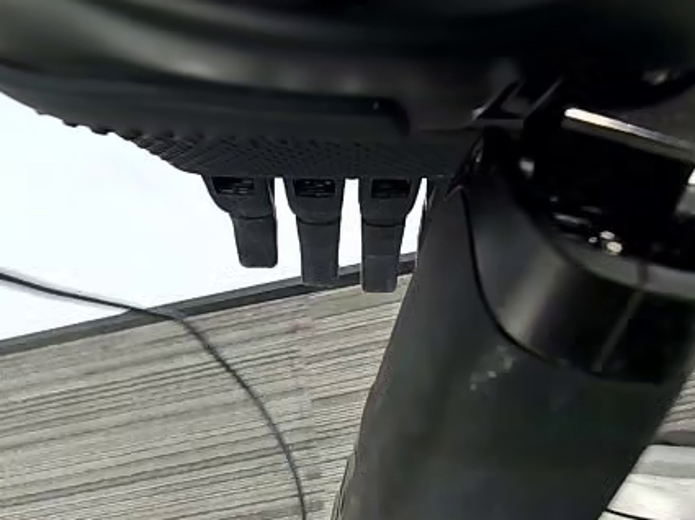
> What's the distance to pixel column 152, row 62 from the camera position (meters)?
Roughly 0.058 meters.
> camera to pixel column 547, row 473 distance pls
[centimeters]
About 7.1 centimeters from the camera.
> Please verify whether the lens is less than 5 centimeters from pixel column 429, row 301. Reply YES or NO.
NO
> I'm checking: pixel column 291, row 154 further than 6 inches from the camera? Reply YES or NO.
NO
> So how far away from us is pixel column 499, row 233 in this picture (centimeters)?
Its depth is about 6.1 centimeters.
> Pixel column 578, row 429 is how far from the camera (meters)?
0.066 meters, roughly.
